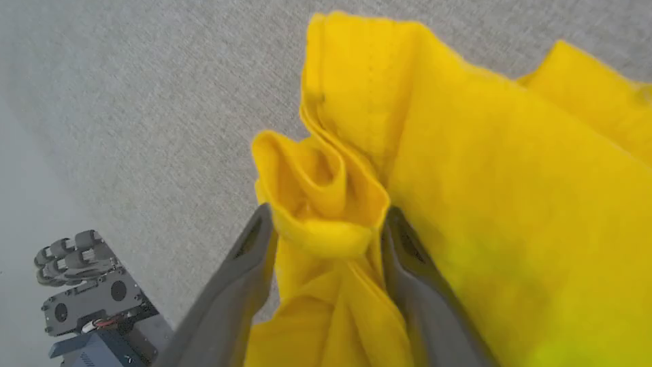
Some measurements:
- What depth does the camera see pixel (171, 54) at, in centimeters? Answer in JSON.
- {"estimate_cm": 14.8}
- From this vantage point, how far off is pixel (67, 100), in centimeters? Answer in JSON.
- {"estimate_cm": 17.4}
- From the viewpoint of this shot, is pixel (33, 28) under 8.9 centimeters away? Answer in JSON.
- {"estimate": false}
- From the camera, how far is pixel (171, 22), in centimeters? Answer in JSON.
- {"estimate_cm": 14.8}
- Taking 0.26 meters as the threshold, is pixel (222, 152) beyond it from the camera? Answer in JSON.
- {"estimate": false}
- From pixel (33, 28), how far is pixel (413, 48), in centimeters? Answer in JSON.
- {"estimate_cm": 22.4}
